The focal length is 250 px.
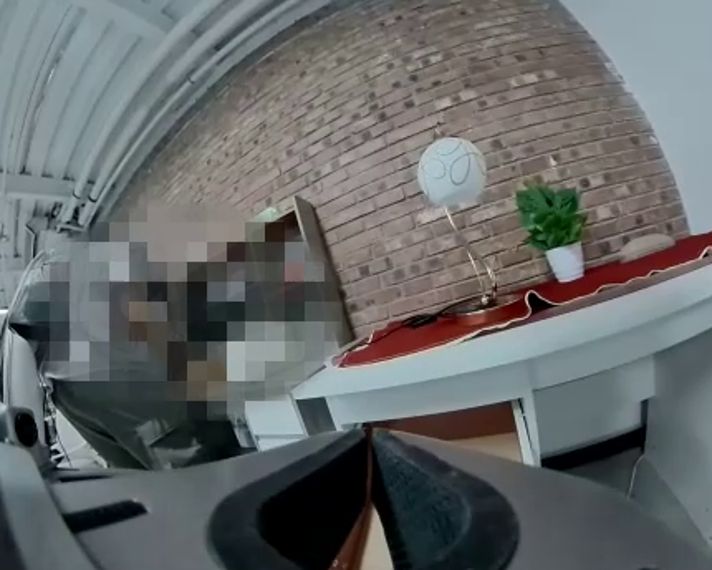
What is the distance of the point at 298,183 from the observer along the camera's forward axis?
1.089 meters

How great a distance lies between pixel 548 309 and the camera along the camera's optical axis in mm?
327

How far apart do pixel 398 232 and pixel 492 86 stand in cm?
70.8

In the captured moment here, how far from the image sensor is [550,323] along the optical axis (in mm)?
279

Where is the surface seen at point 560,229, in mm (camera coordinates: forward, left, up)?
(556, -551, 160)

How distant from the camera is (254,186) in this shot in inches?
46.87

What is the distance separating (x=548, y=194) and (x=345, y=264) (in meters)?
0.761

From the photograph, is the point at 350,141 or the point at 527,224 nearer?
the point at 527,224

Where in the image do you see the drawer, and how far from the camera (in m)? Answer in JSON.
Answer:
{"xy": [452, 423], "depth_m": 0.407}

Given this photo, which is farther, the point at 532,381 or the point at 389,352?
the point at 389,352

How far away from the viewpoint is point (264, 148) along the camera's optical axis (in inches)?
45.82

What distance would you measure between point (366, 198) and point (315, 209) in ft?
0.769

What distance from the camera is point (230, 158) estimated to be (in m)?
1.256

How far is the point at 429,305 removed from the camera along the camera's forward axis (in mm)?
890

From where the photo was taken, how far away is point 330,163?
3.371 feet

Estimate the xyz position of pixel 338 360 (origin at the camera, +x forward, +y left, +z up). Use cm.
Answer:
(47.8, 3.5, -14.8)

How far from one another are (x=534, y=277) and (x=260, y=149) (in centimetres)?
135.1

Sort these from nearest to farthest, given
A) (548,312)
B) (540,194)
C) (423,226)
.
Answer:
(548,312) → (540,194) → (423,226)
